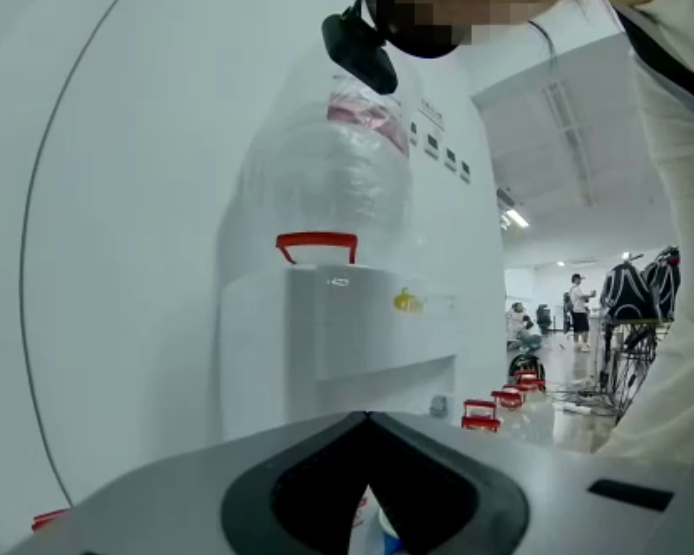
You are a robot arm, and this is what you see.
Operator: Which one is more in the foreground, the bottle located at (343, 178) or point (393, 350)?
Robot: point (393, 350)
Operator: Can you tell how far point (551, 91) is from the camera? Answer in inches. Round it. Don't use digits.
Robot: eighty-three inches
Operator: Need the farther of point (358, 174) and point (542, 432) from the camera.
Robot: point (542, 432)
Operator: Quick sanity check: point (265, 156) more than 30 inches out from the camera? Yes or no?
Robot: no
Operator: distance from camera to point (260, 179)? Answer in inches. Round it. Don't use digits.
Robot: fifteen inches
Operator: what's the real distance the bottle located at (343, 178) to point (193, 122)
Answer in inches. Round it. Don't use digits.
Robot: thirteen inches
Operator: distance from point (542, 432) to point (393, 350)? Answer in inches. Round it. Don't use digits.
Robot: forty-one inches
